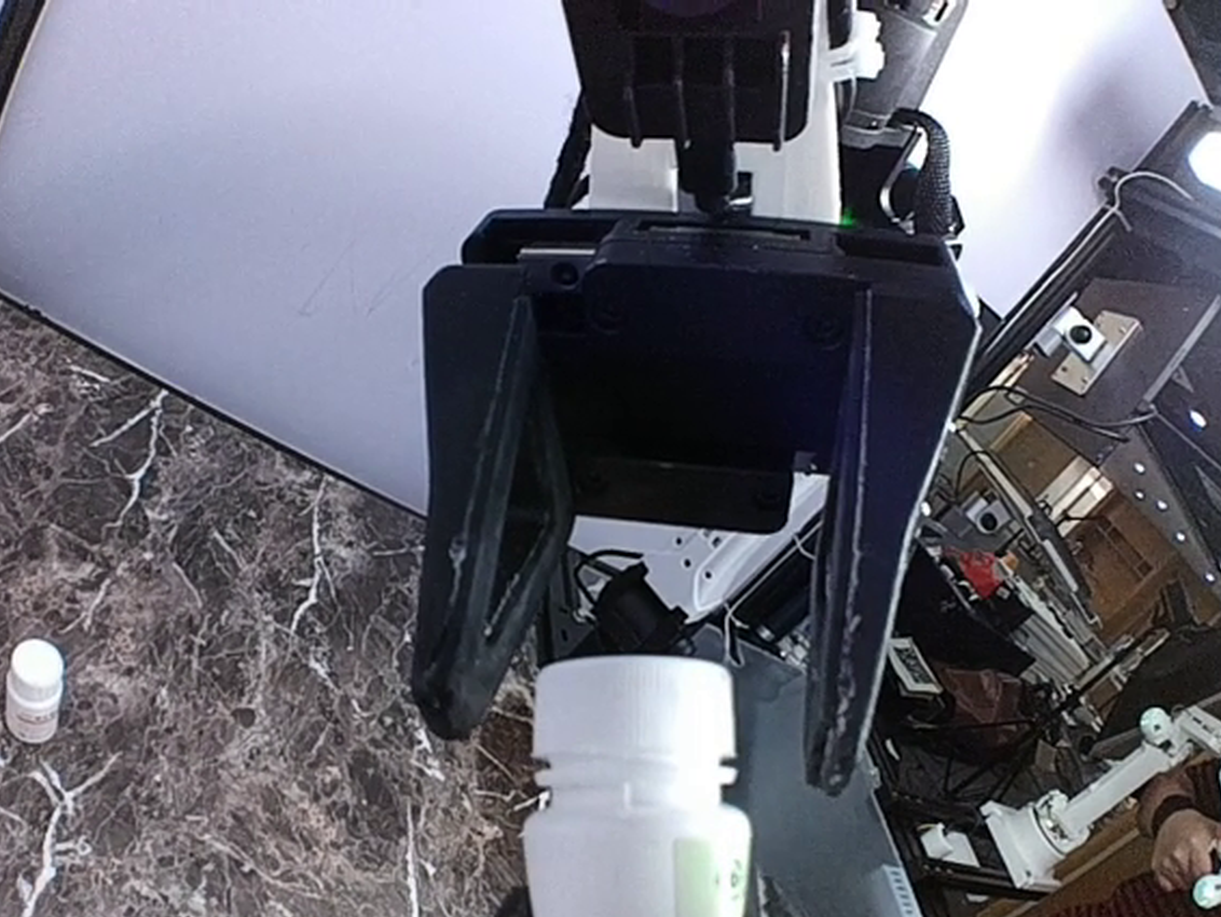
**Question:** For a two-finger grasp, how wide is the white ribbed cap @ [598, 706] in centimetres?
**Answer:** 1.1 cm

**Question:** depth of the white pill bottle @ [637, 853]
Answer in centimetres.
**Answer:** 7.5 cm

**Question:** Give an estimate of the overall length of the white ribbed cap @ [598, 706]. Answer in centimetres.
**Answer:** 2.4 cm

